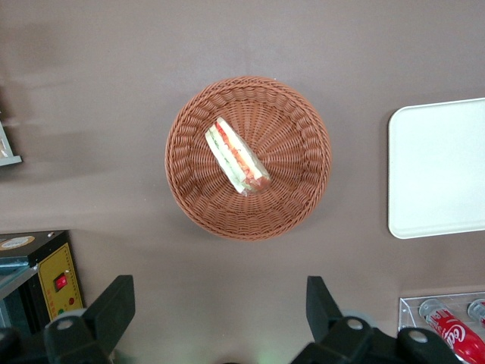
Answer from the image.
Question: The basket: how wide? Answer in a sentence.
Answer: The real-world width of the basket is close to 0.292 m.

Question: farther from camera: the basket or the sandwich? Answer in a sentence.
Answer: When the basket and the sandwich are compared by camera distance, the farther is the basket.

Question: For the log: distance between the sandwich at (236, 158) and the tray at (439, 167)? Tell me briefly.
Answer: Straight-line distance, the sandwich to the tray: 0.411 m.

